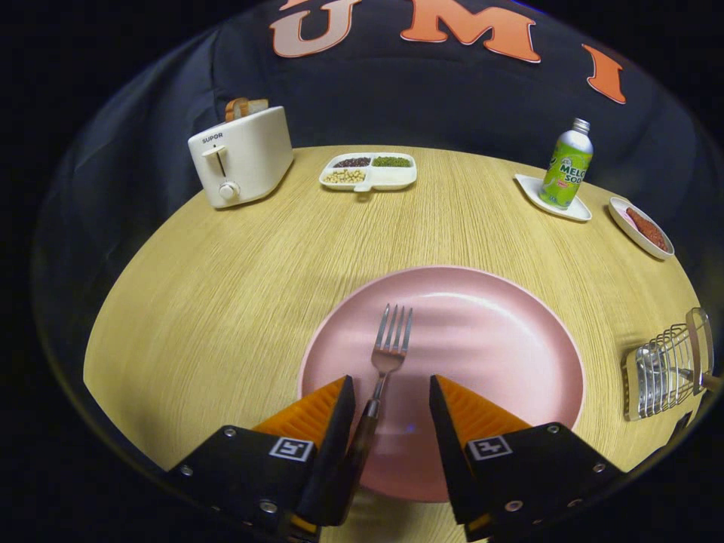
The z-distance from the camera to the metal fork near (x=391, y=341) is 178 millimetres.
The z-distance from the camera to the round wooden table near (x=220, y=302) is 223 millimetres.
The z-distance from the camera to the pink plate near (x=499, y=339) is 167 millimetres.
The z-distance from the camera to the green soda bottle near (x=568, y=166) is 238 millimetres.
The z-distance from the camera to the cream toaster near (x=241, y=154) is 277 millimetres.
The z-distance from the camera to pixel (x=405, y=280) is 198 millimetres.
